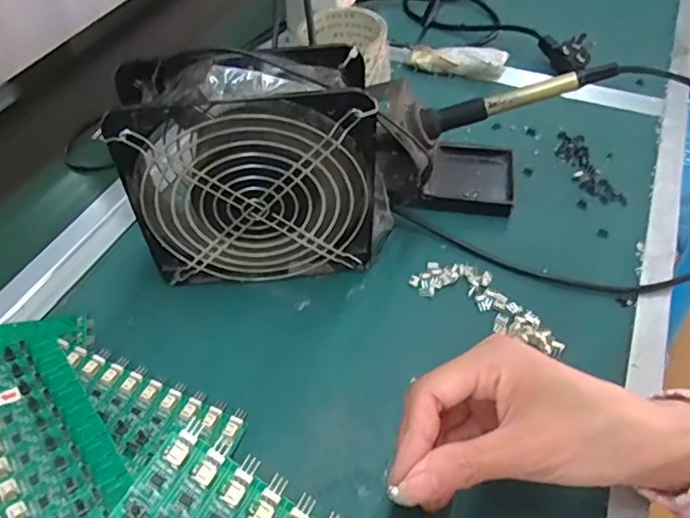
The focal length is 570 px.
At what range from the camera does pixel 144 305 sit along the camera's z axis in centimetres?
39.2

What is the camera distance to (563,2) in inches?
28.90

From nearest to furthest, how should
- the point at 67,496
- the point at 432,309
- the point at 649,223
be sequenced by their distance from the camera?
the point at 67,496
the point at 432,309
the point at 649,223

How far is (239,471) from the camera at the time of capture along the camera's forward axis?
0.232 m

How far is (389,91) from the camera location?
1.437 feet

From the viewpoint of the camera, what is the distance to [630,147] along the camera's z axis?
1.662ft

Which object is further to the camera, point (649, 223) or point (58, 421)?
point (649, 223)

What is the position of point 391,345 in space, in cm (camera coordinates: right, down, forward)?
(3.0, 5.6, 37.1)

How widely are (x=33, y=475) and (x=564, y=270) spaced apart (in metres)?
0.352

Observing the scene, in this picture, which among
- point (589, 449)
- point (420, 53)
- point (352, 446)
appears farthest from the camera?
point (420, 53)

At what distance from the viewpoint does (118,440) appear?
31.1cm

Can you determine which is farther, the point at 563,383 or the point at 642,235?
the point at 642,235

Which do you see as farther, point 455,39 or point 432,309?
point 455,39

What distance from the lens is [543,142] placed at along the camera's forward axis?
0.506 meters

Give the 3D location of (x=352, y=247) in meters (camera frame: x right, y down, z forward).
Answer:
(0.005, -0.008, 0.398)

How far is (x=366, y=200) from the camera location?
1.171 ft

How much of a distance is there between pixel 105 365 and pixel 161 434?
6.2 cm

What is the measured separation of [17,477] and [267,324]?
6.57 inches

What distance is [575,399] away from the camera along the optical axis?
24.9cm

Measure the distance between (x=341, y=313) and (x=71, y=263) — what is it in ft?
0.681

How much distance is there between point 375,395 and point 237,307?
11.5cm

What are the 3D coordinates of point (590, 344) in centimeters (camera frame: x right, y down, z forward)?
(16.3, 5.7, 38.2)

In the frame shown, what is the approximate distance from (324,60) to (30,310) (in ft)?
0.867
